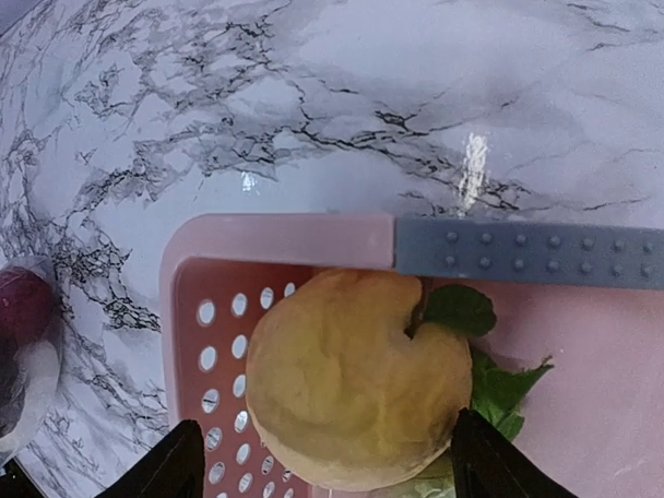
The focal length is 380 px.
distance from camera to the point at (145, 106)? -> The point at (145, 106) sits about 21.3 centimetres away.
the point at (82, 159) or the grey studded strip at (537, 252) nearer to camera -> Closer: the grey studded strip at (537, 252)
Given the yellow fruit at (357, 394) and the point at (119, 283), return the one farther from the camera. -> The point at (119, 283), by depth.
is the green leaf at (494, 383) closer than 7 centimetres to the camera
Reply YES or NO. -> NO.
